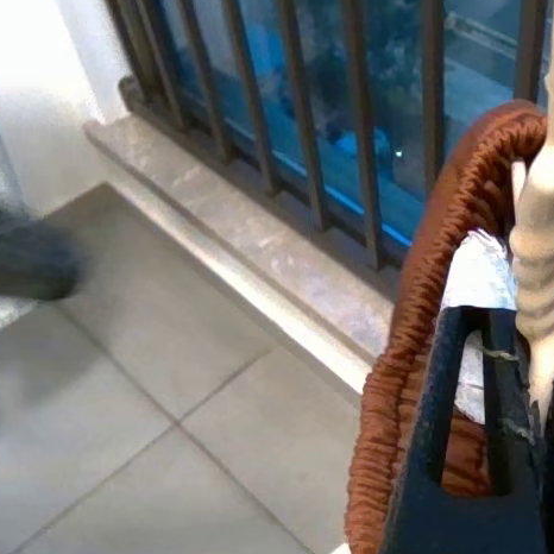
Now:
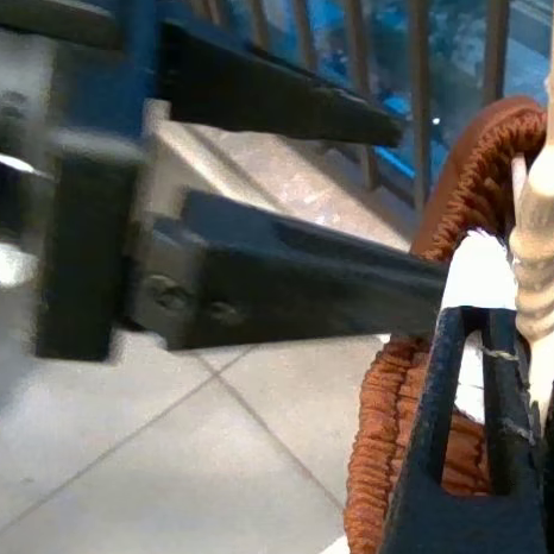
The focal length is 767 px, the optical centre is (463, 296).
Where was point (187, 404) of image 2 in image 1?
[148, 455]
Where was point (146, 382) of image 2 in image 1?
[105, 434]
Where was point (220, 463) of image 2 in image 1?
[184, 513]
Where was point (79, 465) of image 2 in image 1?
[38, 524]
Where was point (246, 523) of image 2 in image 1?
out of view
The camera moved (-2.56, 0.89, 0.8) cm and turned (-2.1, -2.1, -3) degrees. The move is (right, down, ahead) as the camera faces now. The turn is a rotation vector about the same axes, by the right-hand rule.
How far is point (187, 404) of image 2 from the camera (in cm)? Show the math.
In image 1: (148, 455)
Lens distortion: small
Without the rotation = (148, 455) rotated by (2.1, 2.1, 3) degrees = (175, 408)
Parallax in x = 175 - 187 = -12 px
Pixels from centre = 175 - 463 = -288 px
Depth = (focal length * move right - pixels from centre * move ahead) / parallax = (767 * (-2.56) - (-288) * 0.8) / (-12) = (-1963.52 - (-230.4)) / (-12) = -1733.12 / (-12) = 144.4 cm
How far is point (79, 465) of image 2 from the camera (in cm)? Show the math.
In image 1: (38, 524)
Lens distortion: too large to triangulate
Depth ~ 138.1 cm
